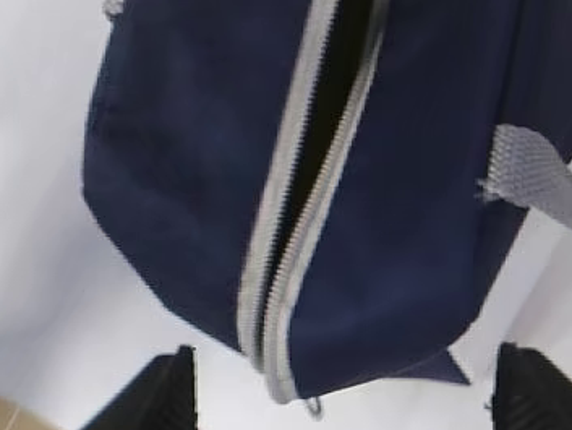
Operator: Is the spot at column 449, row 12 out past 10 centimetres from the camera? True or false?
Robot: True
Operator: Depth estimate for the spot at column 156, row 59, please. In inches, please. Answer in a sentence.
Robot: The spot at column 156, row 59 lies at roughly 9.0 inches from the camera.
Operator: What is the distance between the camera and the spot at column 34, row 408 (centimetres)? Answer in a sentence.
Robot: From the viewpoint of this photo, the spot at column 34, row 408 is 43.2 centimetres away.
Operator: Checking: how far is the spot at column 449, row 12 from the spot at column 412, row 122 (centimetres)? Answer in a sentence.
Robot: From the spot at column 449, row 12 to the spot at column 412, row 122 it is 3.0 centimetres.
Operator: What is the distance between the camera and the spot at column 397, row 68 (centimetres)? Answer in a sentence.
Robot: The spot at column 397, row 68 appears at a camera distance of 21.6 centimetres.
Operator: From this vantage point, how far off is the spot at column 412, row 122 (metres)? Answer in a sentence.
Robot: The distance from the camera to the spot at column 412, row 122 is 0.212 metres.
